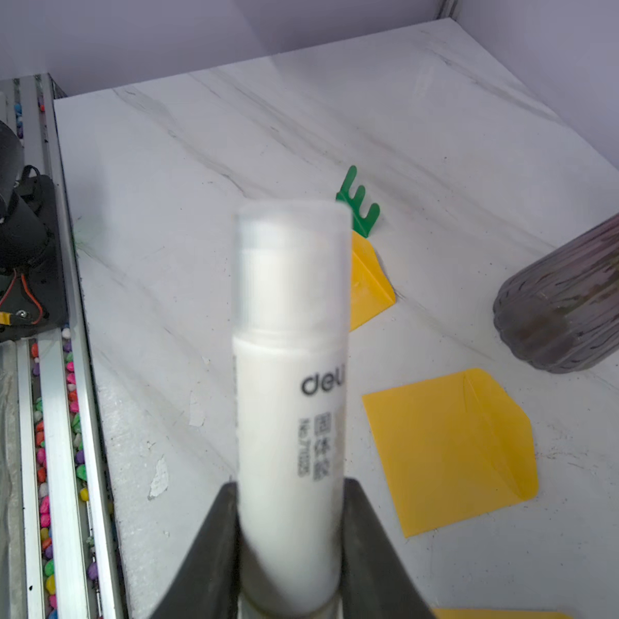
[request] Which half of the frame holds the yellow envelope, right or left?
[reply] Right
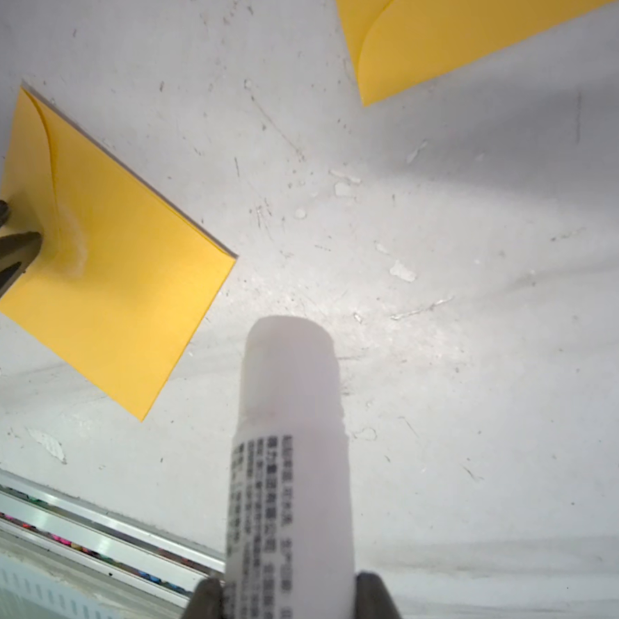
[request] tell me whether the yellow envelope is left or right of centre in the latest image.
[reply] Left
